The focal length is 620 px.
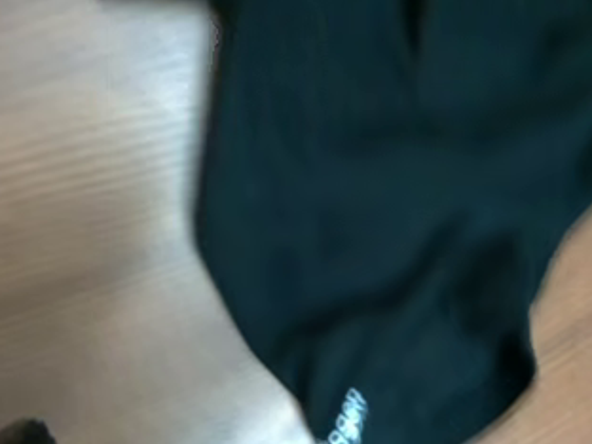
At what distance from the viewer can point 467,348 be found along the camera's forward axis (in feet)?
1.032

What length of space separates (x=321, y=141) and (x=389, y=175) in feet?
0.121

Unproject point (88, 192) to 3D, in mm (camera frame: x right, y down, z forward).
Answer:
(-89, -13, 270)

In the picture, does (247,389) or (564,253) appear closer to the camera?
(247,389)

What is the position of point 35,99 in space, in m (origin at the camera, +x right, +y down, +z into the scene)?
(-0.108, -0.051, 0.264)

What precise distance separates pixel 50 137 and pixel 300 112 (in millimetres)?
108

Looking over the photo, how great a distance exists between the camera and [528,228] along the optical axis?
1.055 feet

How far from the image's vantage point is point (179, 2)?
0.276 meters

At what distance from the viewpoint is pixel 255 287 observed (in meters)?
0.287

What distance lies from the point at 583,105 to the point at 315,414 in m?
0.213

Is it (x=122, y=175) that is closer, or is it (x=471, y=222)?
(x=122, y=175)

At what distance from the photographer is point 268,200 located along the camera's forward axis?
28.4cm

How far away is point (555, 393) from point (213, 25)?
264mm

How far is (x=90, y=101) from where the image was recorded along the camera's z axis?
10.59 inches

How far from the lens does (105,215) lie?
0.894 ft

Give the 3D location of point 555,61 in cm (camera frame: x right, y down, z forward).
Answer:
(13.6, -8.4, 31.8)

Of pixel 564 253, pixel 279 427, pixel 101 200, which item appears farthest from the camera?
pixel 564 253

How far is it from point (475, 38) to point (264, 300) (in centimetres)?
16.5

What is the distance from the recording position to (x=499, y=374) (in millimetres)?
320

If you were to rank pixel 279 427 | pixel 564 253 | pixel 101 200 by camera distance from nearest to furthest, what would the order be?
pixel 101 200
pixel 279 427
pixel 564 253

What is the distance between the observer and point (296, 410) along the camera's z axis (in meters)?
0.298

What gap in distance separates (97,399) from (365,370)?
123mm

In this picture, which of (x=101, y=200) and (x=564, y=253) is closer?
(x=101, y=200)
